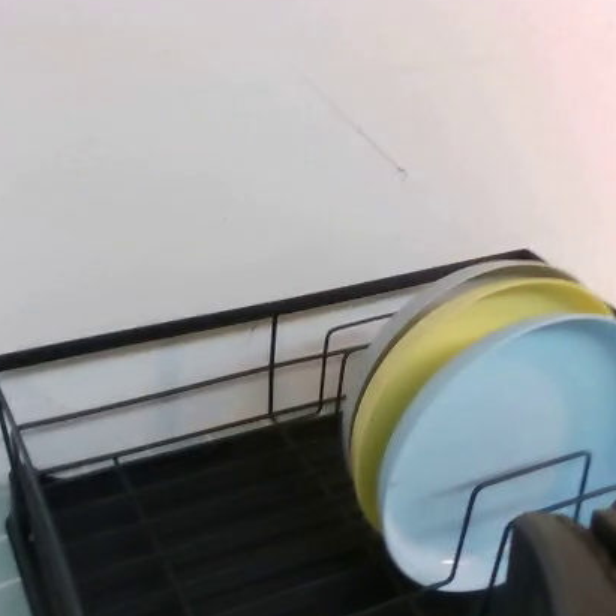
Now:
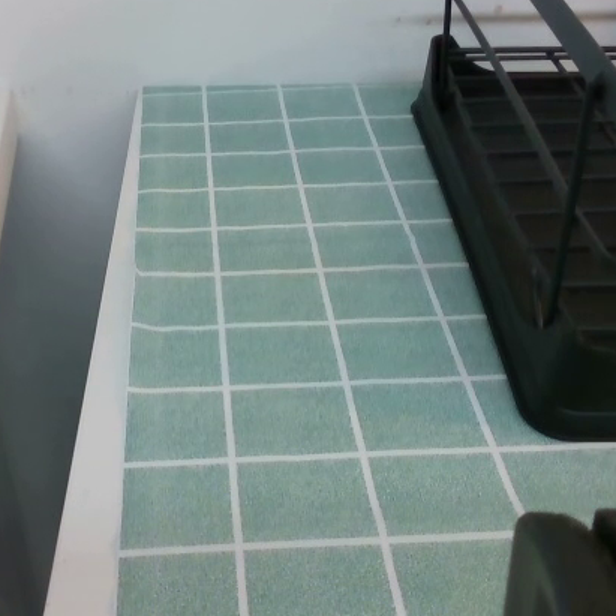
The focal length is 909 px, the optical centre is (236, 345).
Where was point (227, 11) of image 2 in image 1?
out of view
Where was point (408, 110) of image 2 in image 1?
[3, 528]
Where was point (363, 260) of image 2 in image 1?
out of view
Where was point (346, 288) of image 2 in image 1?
out of view
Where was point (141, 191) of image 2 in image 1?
out of view
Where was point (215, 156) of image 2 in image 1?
out of view
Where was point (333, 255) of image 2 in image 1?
out of view
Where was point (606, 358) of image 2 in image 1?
out of view
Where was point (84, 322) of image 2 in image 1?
out of view
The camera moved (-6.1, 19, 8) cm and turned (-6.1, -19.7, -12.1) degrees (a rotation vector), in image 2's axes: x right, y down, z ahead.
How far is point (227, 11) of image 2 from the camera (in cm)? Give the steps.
Match in image 1: out of view, so can't triangulate
Estimated depth ~ 57.1 cm
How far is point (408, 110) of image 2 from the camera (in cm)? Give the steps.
Match in image 1: (3, 528)
Lens distortion: small
Corrected for the turn = (3, 528) rotated by (6.1, 19.7, 12.1) degrees = (298, 407)
Disparity in y = 407 - 110 = 297 px
Pixels from centre = 407 - 345 = 62 px
Depth = (focal length * move down - pixels from centre * move ahead) / disparity = (909 * 19 - 62 * 8) / 297 = (17271 - 496) / 297 = 16775 / 297 = 56.5 cm
